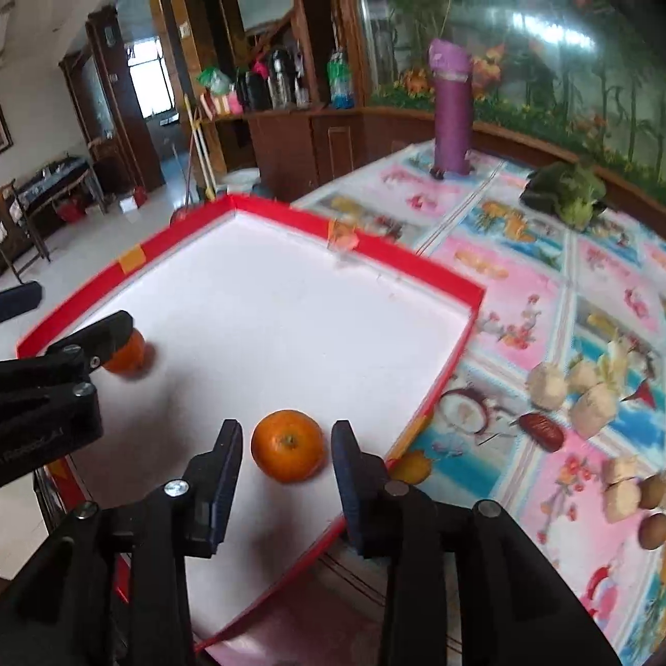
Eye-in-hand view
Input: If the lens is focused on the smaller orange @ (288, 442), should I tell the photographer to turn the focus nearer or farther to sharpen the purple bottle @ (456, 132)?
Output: farther
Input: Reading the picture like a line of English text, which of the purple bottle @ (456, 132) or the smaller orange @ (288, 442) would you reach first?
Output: the smaller orange
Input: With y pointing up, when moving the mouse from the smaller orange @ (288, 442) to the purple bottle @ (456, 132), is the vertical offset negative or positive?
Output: positive
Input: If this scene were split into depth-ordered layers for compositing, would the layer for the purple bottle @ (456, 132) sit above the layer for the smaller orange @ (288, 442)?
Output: no
